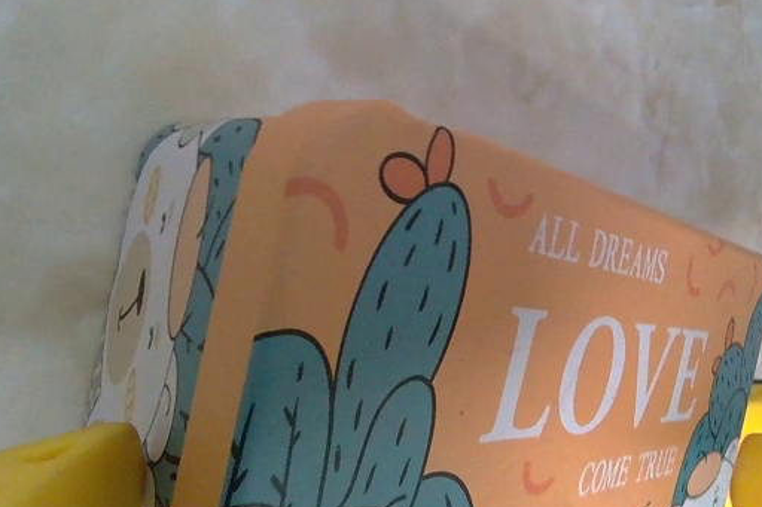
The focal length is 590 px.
Q1. Work out where to send the fingers, relative to themselves, to reach the bear-print box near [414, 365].
A1. Left 0.4 cm; up 1.9 cm; forward 0.1 cm.

